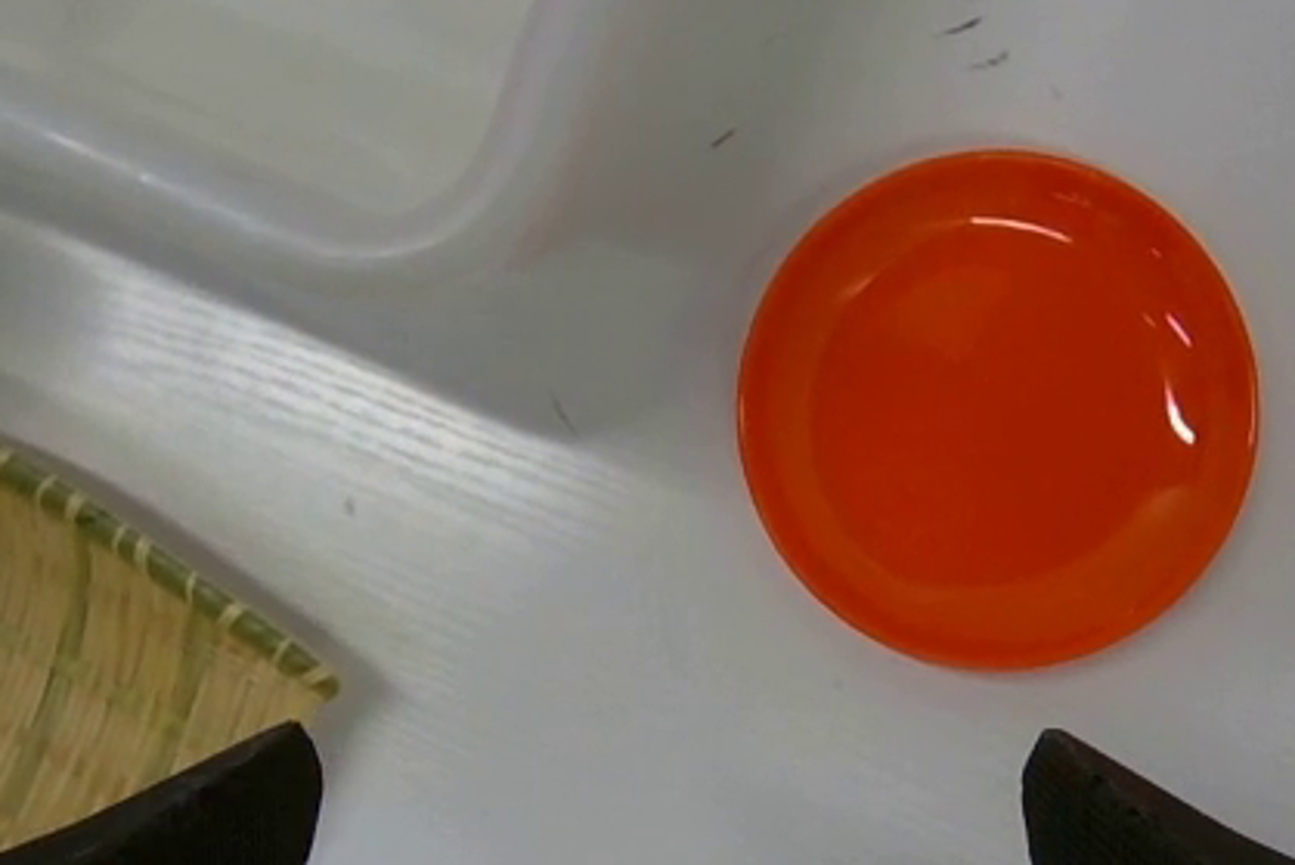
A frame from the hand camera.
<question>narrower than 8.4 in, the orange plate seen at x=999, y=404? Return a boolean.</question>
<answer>true</answer>
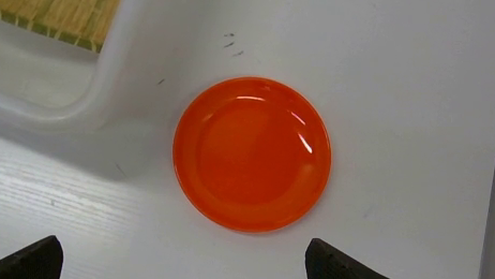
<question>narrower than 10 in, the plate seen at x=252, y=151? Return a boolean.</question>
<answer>true</answer>
